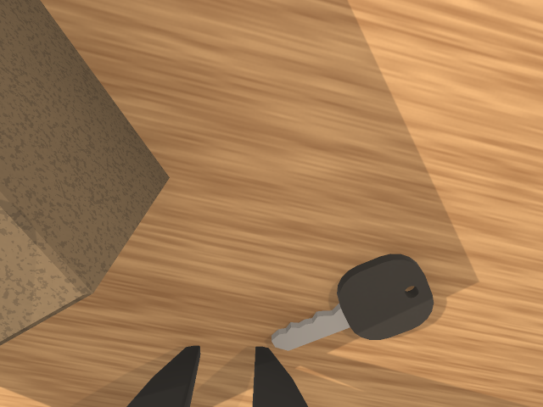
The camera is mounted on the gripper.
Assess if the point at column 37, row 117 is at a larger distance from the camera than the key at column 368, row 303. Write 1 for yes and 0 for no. 0
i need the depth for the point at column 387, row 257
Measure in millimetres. ~114 mm
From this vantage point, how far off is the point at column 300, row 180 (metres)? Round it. ~0.11 m
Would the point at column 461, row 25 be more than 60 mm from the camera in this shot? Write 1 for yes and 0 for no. 1
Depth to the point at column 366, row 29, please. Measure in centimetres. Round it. ~9 cm
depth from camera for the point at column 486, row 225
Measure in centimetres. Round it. ~11 cm
